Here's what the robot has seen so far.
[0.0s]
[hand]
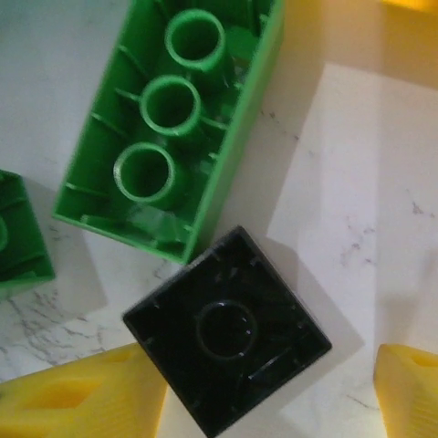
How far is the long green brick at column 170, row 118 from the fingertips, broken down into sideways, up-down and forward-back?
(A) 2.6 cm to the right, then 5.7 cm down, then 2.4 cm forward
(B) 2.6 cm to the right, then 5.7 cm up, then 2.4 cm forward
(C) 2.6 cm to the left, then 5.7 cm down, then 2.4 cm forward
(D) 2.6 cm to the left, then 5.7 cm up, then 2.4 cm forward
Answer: D
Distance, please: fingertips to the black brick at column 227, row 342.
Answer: 2.1 cm.
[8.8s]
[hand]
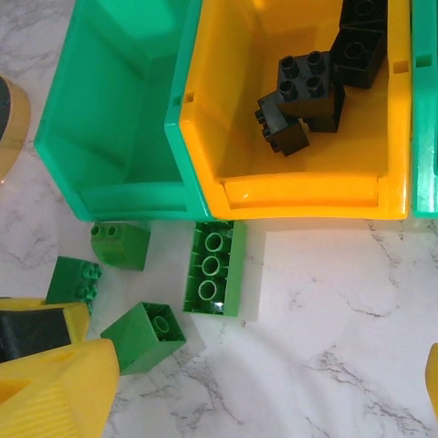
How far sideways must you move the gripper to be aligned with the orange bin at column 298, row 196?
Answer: 1.4 cm to the right.
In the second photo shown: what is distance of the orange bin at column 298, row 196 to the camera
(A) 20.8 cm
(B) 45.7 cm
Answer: A
